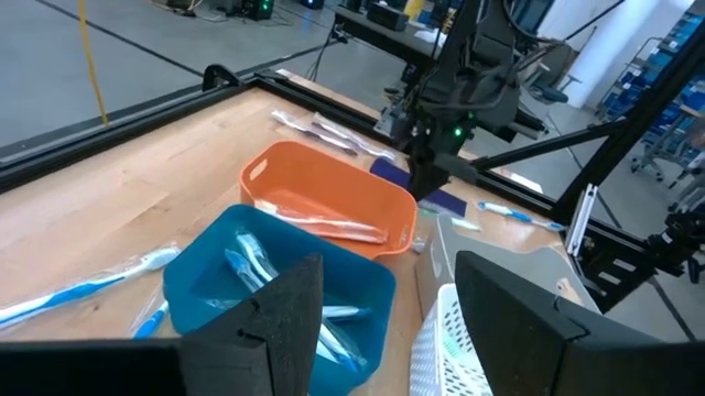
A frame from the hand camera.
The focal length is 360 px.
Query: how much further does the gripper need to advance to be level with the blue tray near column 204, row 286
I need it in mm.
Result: 192mm
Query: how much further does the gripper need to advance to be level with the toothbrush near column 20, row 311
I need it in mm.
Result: 128mm
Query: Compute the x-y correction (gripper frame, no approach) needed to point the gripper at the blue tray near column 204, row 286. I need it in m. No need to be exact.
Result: Left by 0.15m / down by 0.13m
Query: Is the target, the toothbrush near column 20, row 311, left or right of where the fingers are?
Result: Left
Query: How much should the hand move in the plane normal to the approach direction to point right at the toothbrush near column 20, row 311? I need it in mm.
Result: Left by 267mm / down by 116mm
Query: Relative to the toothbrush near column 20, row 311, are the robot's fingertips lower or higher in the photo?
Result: Higher
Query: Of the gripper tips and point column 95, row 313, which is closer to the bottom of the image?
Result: Point column 95, row 313
